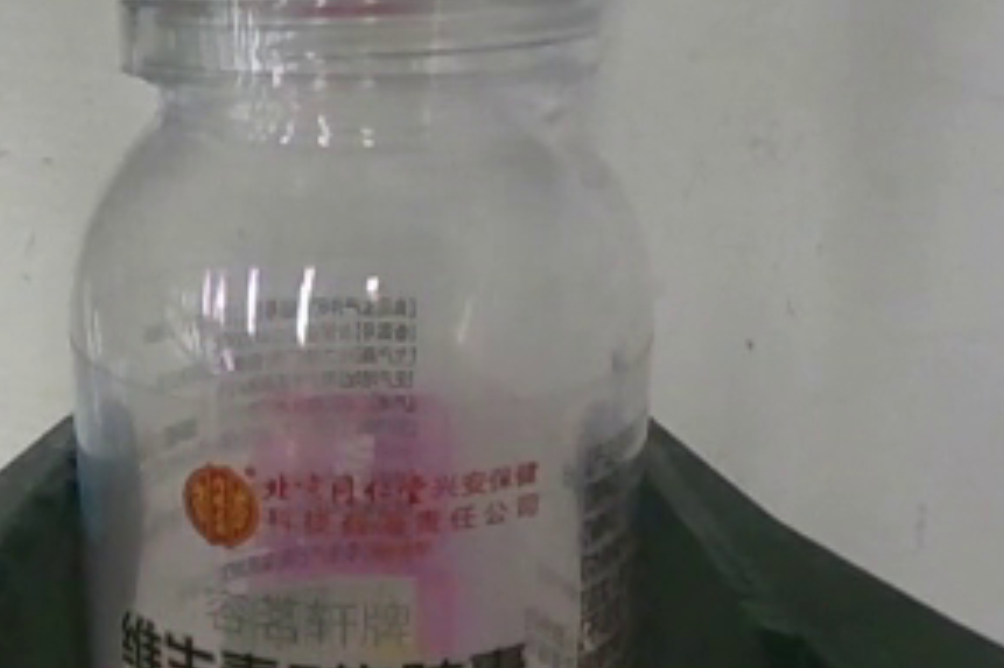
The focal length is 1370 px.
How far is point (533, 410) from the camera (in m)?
0.102
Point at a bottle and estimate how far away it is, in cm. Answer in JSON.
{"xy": [362, 327], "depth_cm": 9.8}
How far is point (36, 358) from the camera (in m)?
0.269
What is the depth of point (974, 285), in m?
0.288
